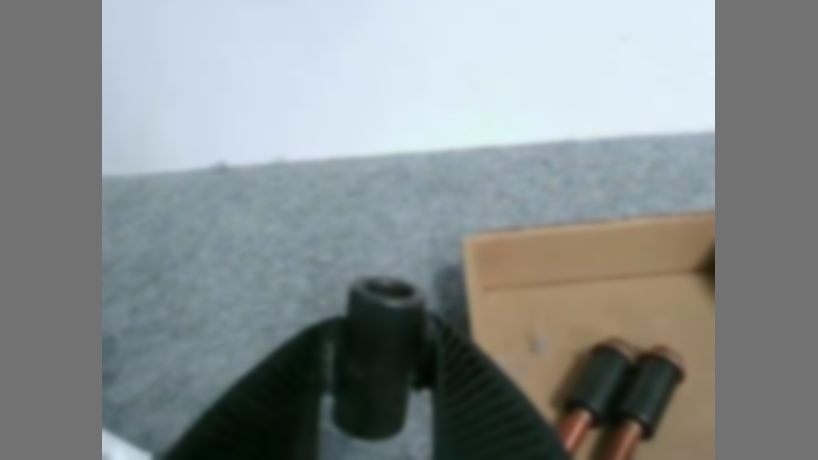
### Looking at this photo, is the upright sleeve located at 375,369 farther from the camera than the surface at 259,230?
no

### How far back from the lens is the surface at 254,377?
I'd say 9.7 centimeters.

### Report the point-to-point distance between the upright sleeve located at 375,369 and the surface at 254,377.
About 3.1 centimeters apart.

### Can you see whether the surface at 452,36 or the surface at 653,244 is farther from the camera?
That's the surface at 452,36.

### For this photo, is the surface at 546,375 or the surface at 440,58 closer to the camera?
It's the surface at 546,375.

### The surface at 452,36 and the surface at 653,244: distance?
approx 22.7 centimeters

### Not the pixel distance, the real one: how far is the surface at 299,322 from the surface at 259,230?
The distance is about 11.8 centimeters.

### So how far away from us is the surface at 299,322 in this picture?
About 29.3 centimeters from the camera.

